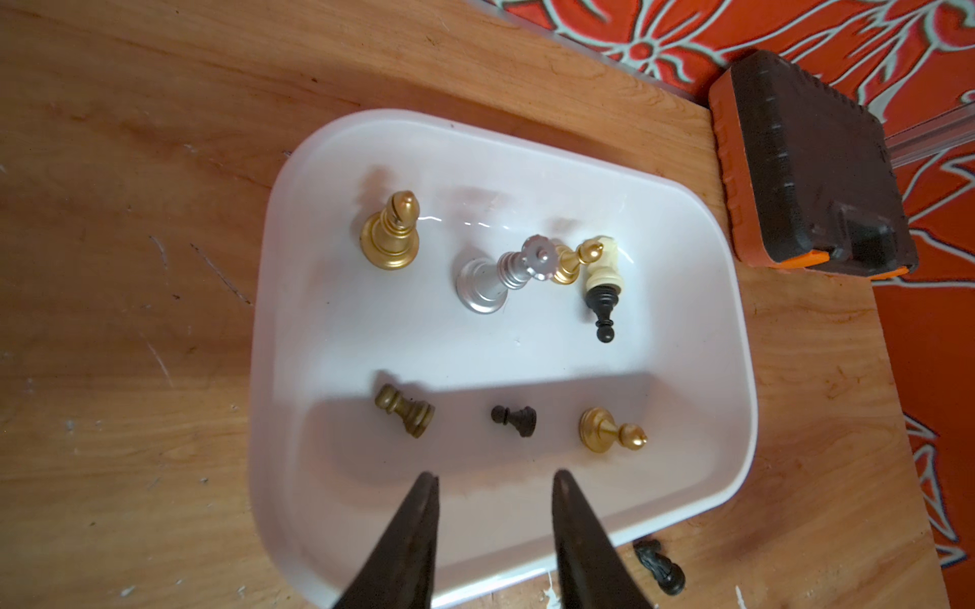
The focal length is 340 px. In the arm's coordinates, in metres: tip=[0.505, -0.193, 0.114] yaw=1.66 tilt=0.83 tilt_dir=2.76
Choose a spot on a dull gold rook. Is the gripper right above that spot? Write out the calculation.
Dull gold rook: pixel (407, 412)
Where the gripper would land: (415, 443)
Gap right in the picture ≈ -0.006 m
Gap up in the picture ≈ 0.015 m
Picture right, in the arm's axes = (cos(yaw), sin(yaw)) = (cos(1.66), sin(1.66)) = (-0.089, 0.996)
Picture up, in the arm's axes = (-sin(yaw), cos(yaw)) = (-0.996, -0.089)
Move = gap right × picture right + gap up × picture up = -0.006 × (-0.089, 0.996) + 0.015 × (-0.996, -0.089) = (-0.014, -0.007) m
Goal = tip + move = (0.505, -0.193) + (-0.014, -0.007) = (0.491, -0.200) m
Length of the move = √((-0.014)² + (-0.007)²) = 0.016 m
Lined up (within 0.02 m)? 0.016 < 0.02, so yes
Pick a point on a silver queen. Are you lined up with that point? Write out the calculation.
Silver queen: pixel (504, 275)
Where the gripper would land: (415, 443)
Gap right in the picture ≈ 0.027 m
Gap up in the picture ≈ 0.073 m
Picture right, in the arm's axes = (cos(yaw), sin(yaw)) = (cos(1.66), sin(1.66)) = (-0.089, 0.996)
Picture up, in the arm's axes = (-sin(yaw), cos(yaw)) = (-0.996, -0.089)
Move = gap right × picture right + gap up × picture up = 0.027 × (-0.089, 0.996) + 0.073 × (-0.996, -0.089) = (-0.075, 0.020) m
Goal = tip + move = (0.505, -0.193) + (-0.075, 0.020) = (0.430, -0.173) m
Length of the move = √((-0.075)² + 0.020²) = 0.078 m
Lined up (within 0.02 m)? 0.078 ≥ 0.02, so no
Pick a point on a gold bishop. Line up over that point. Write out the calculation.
Gold bishop: pixel (389, 232)
Where the gripper would land: (415, 443)
Gap right in the picture ≈ -0.024 m
Gap up in the picture ≈ 0.089 m
Picture right, in the arm's axes = (cos(yaw), sin(yaw)) = (cos(1.66), sin(1.66)) = (-0.089, 0.996)
Picture up, in the arm's axes = (-sin(yaw), cos(yaw)) = (-0.996, -0.089)
Move = gap right × picture right + gap up × picture up = -0.024 × (-0.089, 0.996) + 0.089 × (-0.996, -0.089) = (-0.087, -0.032) m
Goal = tip + move = (0.505, -0.193) + (-0.087, -0.032) = (0.418, -0.225) m
Length of the move = √((-0.087)² + (-0.032)²) = 0.093 m
Lined up to begin with (within 0.02 m)? 0.093 ≥ 0.02, so no
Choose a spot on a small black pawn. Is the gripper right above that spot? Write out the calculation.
Small black pawn: pixel (514, 419)
Where the gripper would land: (415, 443)
Gap right in the picture ≈ 0.053 m
Gap up in the picture ≈ 0.009 m
Picture right, in the arm's axes = (cos(yaw), sin(yaw)) = (cos(1.66), sin(1.66)) = (-0.089, 0.996)
Picture up, in the arm's axes = (-sin(yaw), cos(yaw)) = (-0.996, -0.089)
Move = gap right × picture right + gap up × picture up = 0.053 × (-0.089, 0.996) + 0.009 × (-0.996, -0.089) = (-0.014, 0.052) m
Goal = tip + move = (0.505, -0.193) + (-0.014, 0.052) = (0.491, -0.141) m
Length of the move = √((-0.014)² + 0.052²) = 0.054 m
Lined up (within 0.02 m)? 0.054 ≥ 0.02, so no
